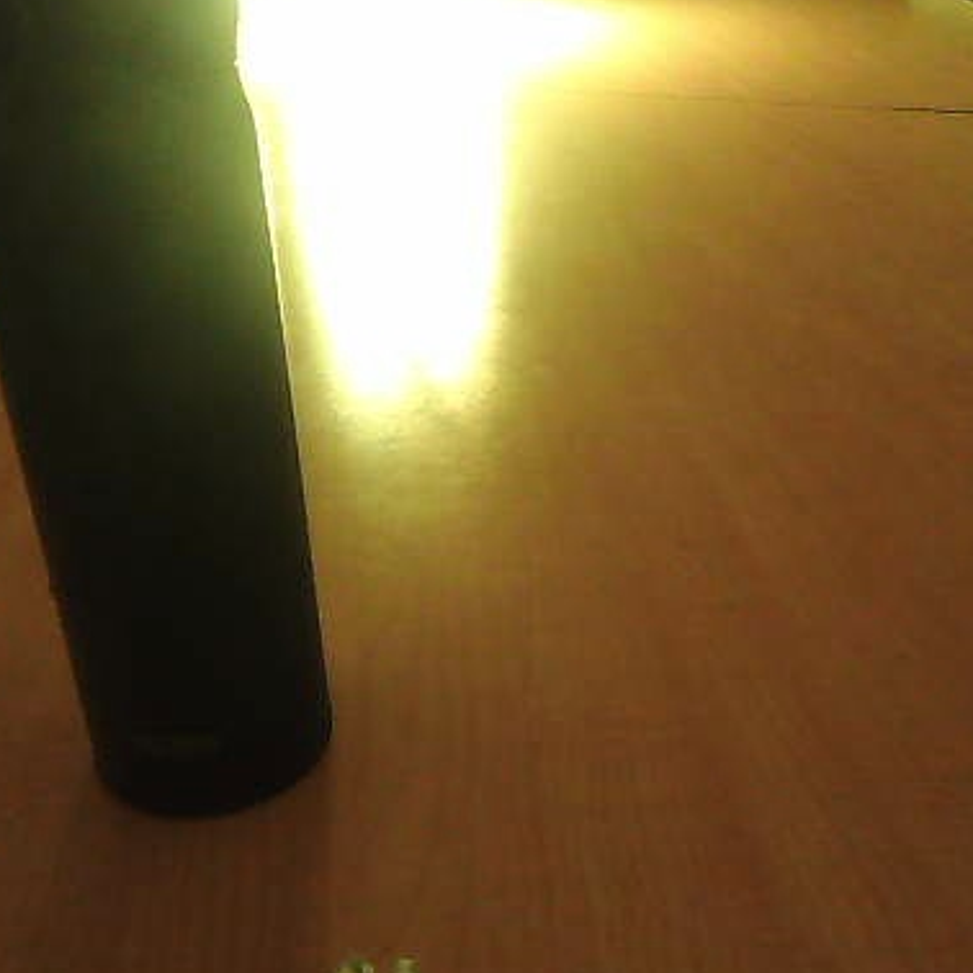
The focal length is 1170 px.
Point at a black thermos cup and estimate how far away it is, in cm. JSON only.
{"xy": [81, 47], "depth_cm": 21.7}
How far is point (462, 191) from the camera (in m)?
0.877
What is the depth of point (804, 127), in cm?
103.8
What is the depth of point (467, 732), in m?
0.339
